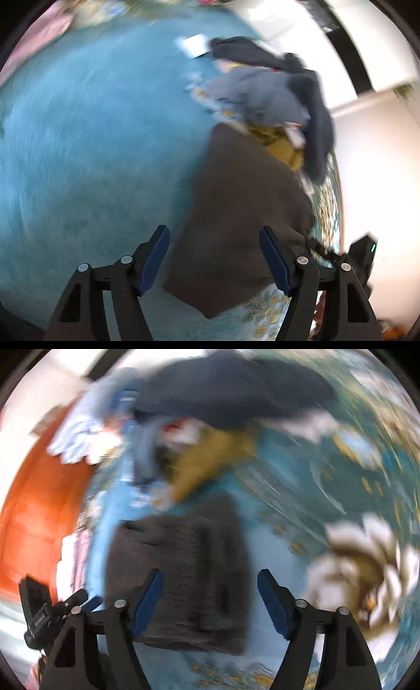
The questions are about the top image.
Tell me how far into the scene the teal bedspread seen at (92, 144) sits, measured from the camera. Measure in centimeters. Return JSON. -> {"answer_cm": 15.5}
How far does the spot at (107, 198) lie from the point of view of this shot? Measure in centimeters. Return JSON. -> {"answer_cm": 15.8}
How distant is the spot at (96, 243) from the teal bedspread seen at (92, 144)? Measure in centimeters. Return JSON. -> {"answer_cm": 11.8}
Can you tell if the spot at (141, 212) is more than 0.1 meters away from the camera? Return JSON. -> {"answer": true}
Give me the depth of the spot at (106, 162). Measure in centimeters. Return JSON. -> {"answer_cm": 16.6}
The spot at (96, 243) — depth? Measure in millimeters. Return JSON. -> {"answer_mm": 136}
